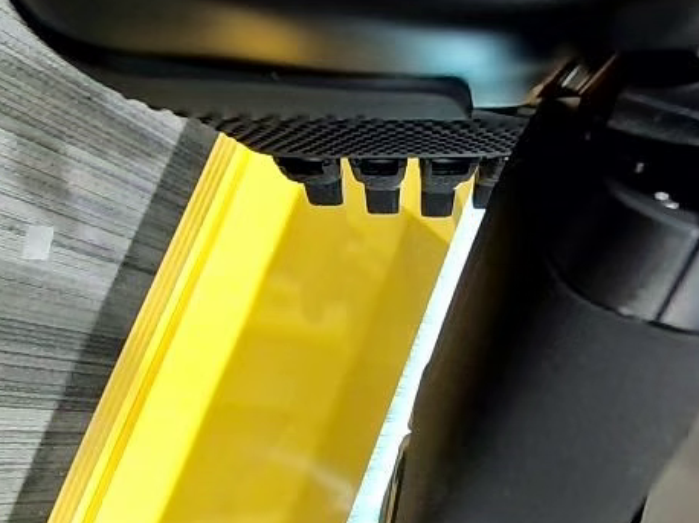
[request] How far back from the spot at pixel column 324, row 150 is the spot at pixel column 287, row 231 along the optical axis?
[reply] 48.5 cm
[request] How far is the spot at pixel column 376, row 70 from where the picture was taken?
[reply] 6.3 cm
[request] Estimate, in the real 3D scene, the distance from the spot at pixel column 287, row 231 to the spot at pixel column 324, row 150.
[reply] 49.0 cm
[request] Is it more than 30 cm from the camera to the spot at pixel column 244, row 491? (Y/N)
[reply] Y
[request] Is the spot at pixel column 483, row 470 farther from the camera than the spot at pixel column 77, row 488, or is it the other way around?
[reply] the spot at pixel column 77, row 488
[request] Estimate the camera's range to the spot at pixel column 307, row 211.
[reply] 59.5 cm
